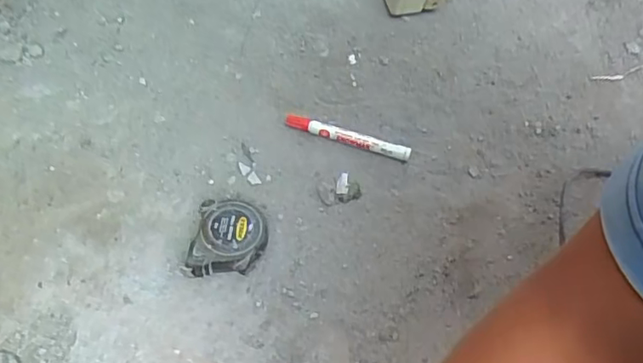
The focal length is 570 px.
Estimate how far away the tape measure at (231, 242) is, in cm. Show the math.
Edges: (190, 241), (268, 241)
Physical size parallel to the image plane: about 7.7 cm
Apparent size = 268 - 190 = 78 px
Distance from the camera = focal length * physical size / apparent size = 570 * 7.7 / 78 = 56.3 cm
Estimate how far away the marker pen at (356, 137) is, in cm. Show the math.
Edges: (285, 119), (410, 155)
Physical size parallel to the image plane: about 15.0 cm
Apparent size = sqrt((410 - 285)^2 + (155 - 119)^2) = 130 px
Distance from the camera = focal length * physical size / apparent size = 570 * 15.0 / 130 = 65.8 cm
